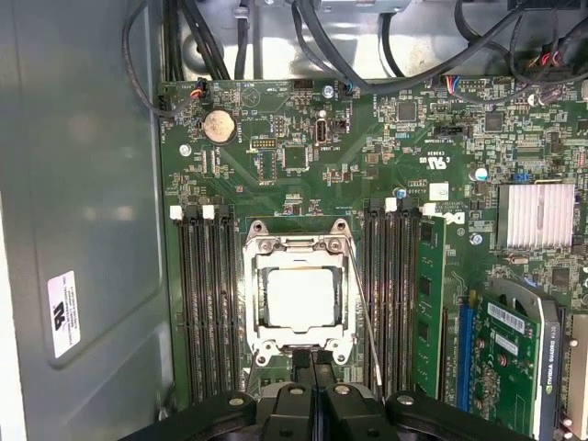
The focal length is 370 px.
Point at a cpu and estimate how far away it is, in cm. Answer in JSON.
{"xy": [300, 299], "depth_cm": 24.3}
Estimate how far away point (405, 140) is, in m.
0.240
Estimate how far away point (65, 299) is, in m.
0.140
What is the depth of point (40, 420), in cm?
12.5
